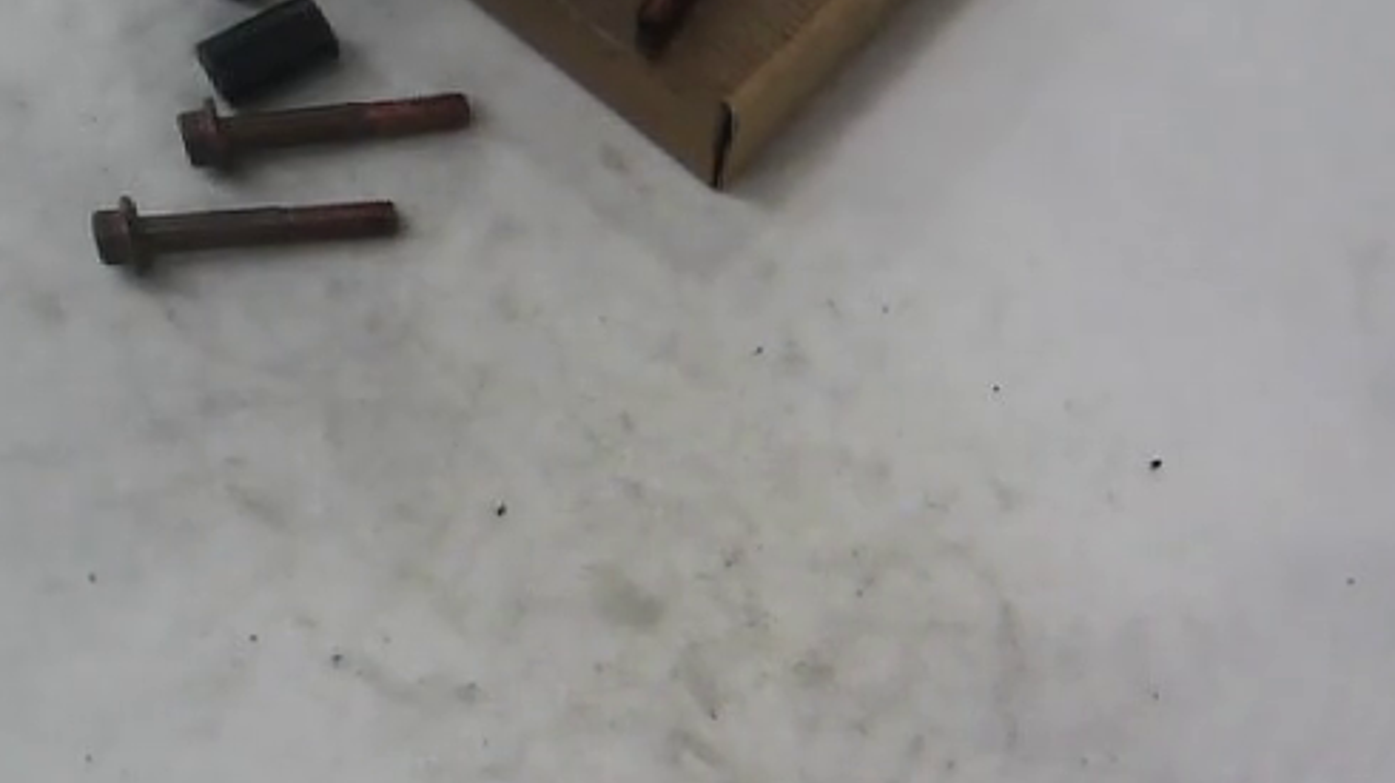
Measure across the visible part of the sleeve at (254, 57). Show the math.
Physical size ≈ 3.4 cm
Edge pixels: (211, 79), (326, 22)
Size in pixels = √((326 - 211)² + (79 - 22)²) = 128 px
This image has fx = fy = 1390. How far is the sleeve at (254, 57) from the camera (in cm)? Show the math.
Distance from the camera = focal length · physical size / size in pixels = 1390 · 3.4 / 128 = 36.9 cm
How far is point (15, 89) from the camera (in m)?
0.377
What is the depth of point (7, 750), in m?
0.335
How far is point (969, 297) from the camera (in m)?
0.403
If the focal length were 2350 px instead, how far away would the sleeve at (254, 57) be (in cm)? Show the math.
Distance from the camera = focal length · physical size / size in pixels = 2350 · 3.4 / 128 = 62.4 cm
